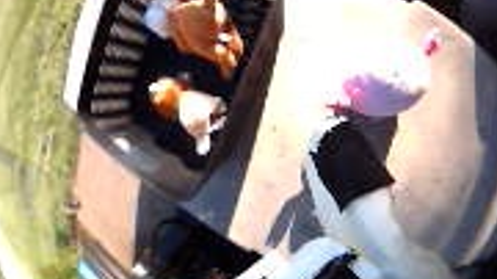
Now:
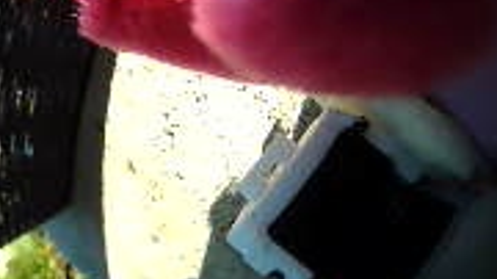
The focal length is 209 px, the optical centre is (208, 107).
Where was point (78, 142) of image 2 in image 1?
[244, 125]
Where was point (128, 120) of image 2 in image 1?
[275, 113]
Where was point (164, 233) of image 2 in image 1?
[286, 154]
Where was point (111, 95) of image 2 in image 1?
[268, 104]
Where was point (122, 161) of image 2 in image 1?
[271, 128]
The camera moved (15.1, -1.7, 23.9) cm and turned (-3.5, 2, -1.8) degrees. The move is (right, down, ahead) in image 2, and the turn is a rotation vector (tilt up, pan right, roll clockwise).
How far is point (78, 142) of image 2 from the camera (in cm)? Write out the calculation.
Same point in image 1: (244, 125)
Lens distortion: too large to triangulate
Estimated depth ≈ 14.3 cm
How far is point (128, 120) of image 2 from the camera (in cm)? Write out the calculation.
Same point in image 1: (275, 113)
Lens distortion: small
Corrected for the turn = (275, 113) rotated by (3.5, -2, 1.8) degrees = (267, 102)
Shift in x = 267 - 128 = 139 px
Pixels from centre = 267 - 208 = 59 px
Depth = (focal length · move right - pixels from centre · move ahead) / shift = (209 · 15.1 - 59 · 23.9) / 139 = (3155.9 - 1410.1) / 139 = 1745.8 / 139 = 12.6 cm
